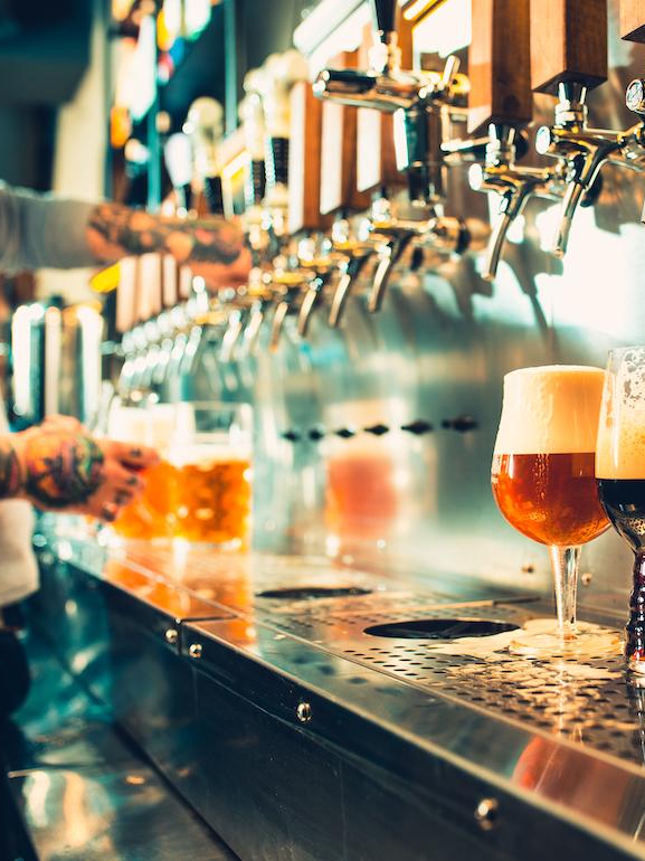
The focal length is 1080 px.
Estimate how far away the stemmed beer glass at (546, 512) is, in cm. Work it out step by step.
Edges: (544, 365), (559, 656)
Real size: about 26.9 cm
Size in the image = sqrt((559 - 544)^2 + (656 - 365)^2) = 291 px
Distance from the camera = focal length * real size / size in the image = 1080 * 26.9 / 291 = 99.8 cm
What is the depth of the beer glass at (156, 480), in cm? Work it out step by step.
Edges: (139, 406), (138, 540)
Real size: about 29.9 cm
Size in the image = sqrt((139 - 138)^2 + (540 - 406)^2) = 134 px
Distance from the camera = focal length * real size / size in the image = 1080 * 29.9 / 134 = 241.0 cm
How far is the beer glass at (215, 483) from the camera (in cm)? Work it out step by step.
Edges: (210, 401), (208, 544)
Real size: about 29.2 cm
Size in the image = sqrt((210 - 208)^2 + (544 - 401)^2) = 143 px
Distance from the camera = focal length * real size / size in the image = 1080 * 29.2 / 143 = 220.5 cm
